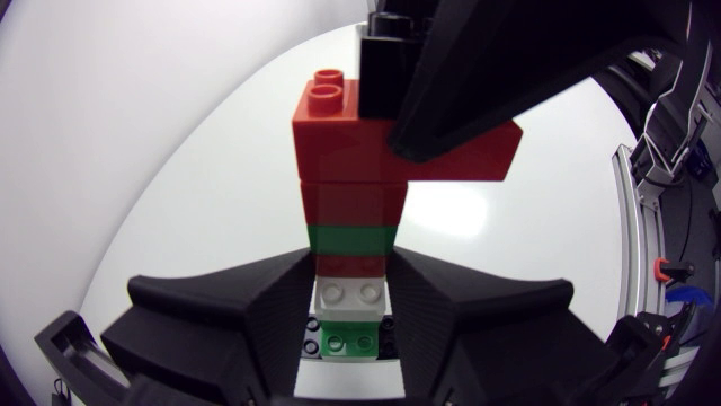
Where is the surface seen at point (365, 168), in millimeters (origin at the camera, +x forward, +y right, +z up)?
(68, 5, 4)

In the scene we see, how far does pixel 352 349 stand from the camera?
0.382ft

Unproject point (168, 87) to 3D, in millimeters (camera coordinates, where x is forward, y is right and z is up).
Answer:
(459, -422, 225)

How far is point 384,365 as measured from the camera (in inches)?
8.00

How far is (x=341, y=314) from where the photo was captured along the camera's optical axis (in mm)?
106

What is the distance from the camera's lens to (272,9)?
24.93 inches

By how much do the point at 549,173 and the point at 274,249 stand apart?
0.393 meters

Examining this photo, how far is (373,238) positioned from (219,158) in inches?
17.64

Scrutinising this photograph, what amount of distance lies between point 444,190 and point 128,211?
661 mm

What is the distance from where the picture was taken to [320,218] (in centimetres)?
8.1

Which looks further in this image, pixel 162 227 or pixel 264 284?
pixel 162 227

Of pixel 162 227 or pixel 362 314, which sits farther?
pixel 162 227

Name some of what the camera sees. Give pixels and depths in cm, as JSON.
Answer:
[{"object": "white brick", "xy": [350, 296], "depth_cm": 10.7}, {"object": "green brick", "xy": [350, 337], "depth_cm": 11.9}, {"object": "wide red brick", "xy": [372, 142], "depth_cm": 6.1}]

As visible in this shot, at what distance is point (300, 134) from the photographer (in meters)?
0.061

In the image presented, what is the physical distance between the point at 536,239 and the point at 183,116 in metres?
0.732

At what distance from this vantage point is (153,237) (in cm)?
36.7

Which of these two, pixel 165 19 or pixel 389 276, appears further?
pixel 165 19

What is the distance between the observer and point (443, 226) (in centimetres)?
28.0
